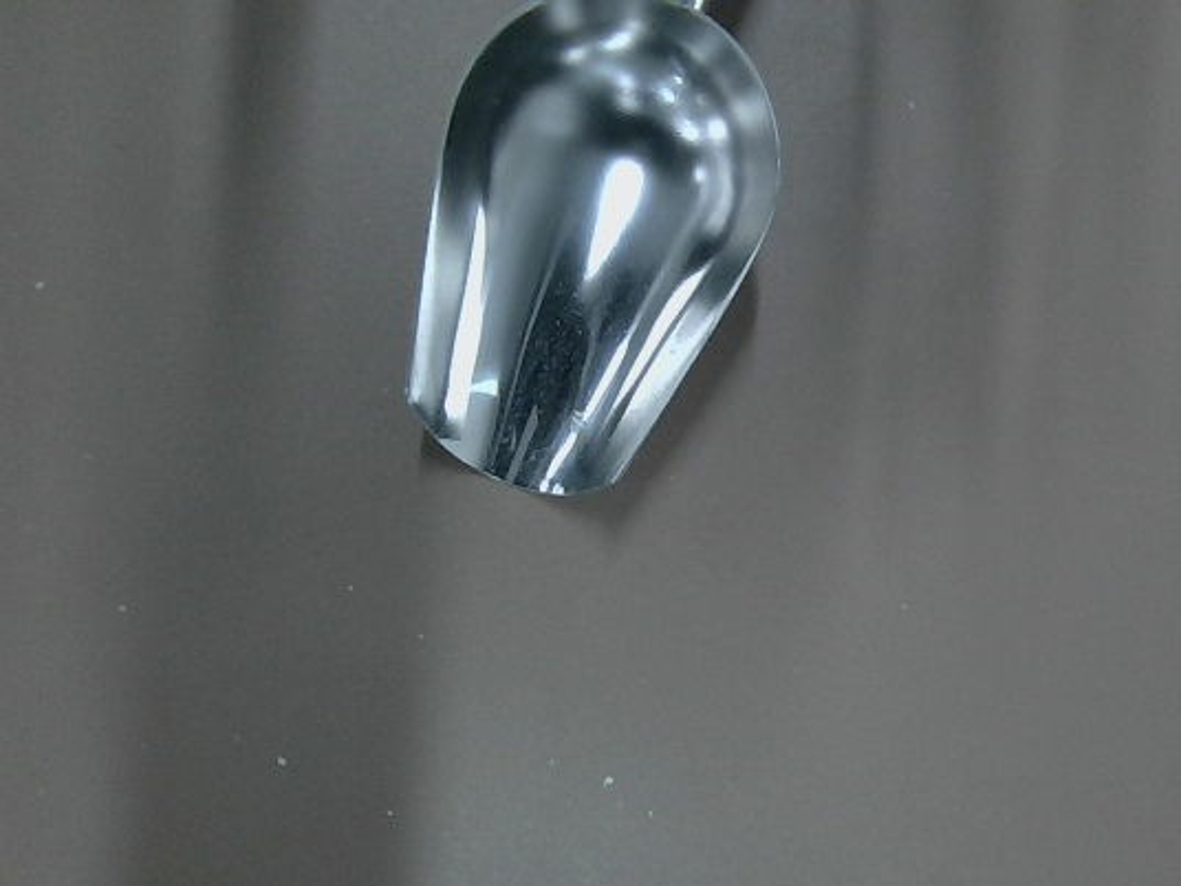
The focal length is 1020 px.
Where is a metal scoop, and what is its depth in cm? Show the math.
Pixel: (609, 181)
Edges: (432, 208), (742, 273)
Size in pixels = sqrt((742 - 432)**2 + (273 - 208)**2) = 317 px
Actual size ~ 9.5 cm
Distance from the camera = focal length * actual size / size in pixels = 1020 * 9.5 / 317 = 30.6 cm
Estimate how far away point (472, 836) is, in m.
0.329
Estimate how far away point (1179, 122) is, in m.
0.352
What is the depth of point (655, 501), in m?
0.337
